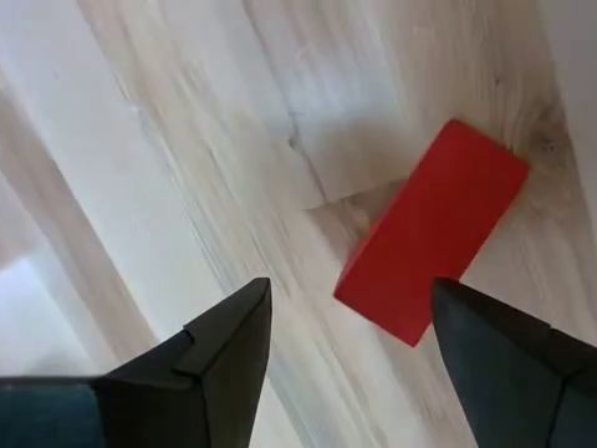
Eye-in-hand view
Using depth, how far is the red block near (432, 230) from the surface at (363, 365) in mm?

70 millimetres

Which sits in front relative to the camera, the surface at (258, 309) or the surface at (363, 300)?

the surface at (258, 309)

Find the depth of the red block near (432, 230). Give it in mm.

117 millimetres

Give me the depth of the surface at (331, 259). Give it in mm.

146 millimetres

